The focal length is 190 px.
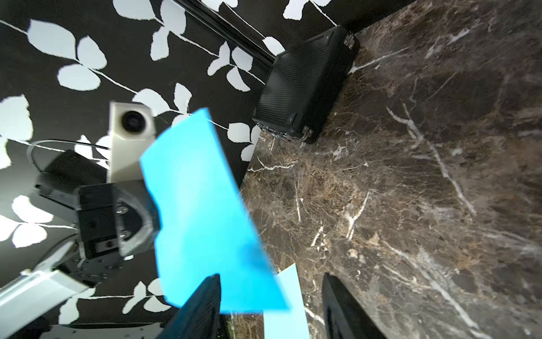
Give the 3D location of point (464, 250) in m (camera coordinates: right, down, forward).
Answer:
(0.182, 0.066, 0.175)

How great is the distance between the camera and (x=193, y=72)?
614 millimetres

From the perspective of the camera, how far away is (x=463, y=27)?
0.23 metres

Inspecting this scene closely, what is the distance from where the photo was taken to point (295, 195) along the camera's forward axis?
409 millimetres

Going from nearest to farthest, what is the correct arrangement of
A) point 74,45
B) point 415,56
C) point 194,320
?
point 194,320 → point 415,56 → point 74,45

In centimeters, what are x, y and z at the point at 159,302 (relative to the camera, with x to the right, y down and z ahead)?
(-41.3, 45.2, 71.6)

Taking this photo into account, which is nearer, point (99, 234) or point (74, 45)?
point (99, 234)

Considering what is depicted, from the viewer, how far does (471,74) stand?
21.0 centimetres

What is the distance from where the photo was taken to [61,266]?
0.24 m

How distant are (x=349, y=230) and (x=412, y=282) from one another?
3.57 inches

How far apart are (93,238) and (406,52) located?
0.45m

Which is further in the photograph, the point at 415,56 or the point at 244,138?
the point at 244,138

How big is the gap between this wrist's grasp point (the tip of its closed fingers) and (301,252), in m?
0.27

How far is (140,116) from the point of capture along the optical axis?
18.8 centimetres

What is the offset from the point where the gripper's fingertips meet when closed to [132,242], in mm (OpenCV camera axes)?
(-111, 1, 59)

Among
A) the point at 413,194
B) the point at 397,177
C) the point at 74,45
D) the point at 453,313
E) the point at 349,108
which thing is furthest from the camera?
the point at 74,45

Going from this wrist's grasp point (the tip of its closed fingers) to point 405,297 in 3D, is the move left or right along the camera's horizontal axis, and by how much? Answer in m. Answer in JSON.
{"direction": "right", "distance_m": 0.145}

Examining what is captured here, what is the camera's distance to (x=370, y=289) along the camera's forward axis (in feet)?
0.76

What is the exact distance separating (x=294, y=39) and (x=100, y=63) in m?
0.54

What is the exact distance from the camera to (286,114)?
41.8 cm

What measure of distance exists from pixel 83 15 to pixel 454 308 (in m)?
0.87

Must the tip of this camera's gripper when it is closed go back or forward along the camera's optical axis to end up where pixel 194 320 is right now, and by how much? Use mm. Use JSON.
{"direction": "back", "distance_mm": 30}

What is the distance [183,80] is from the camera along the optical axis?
23.88 inches

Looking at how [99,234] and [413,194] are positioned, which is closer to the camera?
[99,234]

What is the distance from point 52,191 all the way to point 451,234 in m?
0.42

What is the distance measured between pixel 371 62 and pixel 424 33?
0.08 meters

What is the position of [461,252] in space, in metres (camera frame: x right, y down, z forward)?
(0.180, 0.068, 0.176)
